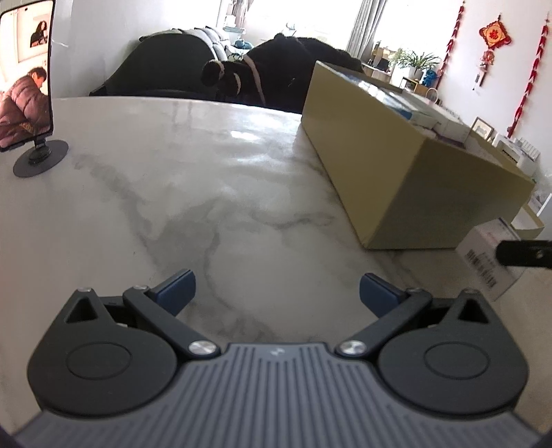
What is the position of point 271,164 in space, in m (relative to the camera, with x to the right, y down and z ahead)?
(-0.007, -0.056, 0.284)

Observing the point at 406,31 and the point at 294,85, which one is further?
the point at 406,31

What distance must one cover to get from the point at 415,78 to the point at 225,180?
3.519m

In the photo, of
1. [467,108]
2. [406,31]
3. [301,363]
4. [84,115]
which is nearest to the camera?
[301,363]

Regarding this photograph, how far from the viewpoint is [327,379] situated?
0.052 m

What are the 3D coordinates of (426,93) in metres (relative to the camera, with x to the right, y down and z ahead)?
(1.787, -1.454, 2.477)

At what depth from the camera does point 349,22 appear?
3.468 meters

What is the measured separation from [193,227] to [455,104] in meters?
3.124

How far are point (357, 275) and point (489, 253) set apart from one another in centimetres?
10.7

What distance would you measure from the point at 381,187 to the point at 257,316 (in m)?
0.132

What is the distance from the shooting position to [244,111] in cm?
39.7

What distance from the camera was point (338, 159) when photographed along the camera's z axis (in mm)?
266

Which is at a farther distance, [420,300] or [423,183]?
[423,183]

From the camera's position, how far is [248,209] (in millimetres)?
220

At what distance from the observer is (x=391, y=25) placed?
3237mm

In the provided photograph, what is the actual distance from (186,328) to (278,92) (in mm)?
875

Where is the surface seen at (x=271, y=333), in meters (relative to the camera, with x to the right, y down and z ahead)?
(-0.004, 0.070, 0.140)

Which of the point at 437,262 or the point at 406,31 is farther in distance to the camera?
the point at 406,31

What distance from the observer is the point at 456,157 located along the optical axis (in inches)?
5.96

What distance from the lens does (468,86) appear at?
76.79 inches

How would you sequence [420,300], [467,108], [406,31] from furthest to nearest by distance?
[406,31]
[467,108]
[420,300]

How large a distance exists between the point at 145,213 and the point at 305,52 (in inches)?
34.32

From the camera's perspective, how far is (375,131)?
19.4cm
